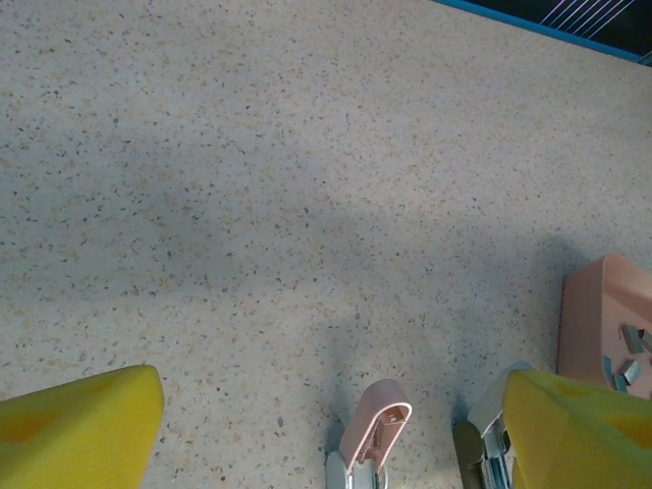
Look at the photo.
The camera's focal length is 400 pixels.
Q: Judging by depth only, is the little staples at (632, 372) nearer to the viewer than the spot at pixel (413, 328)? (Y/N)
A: N
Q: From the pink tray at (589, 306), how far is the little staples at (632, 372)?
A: ~97 mm
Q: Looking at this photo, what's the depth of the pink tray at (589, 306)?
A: ~328 mm
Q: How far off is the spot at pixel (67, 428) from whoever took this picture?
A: ~64 mm
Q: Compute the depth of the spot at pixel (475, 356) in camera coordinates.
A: ~305 mm
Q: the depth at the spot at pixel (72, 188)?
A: ~232 mm
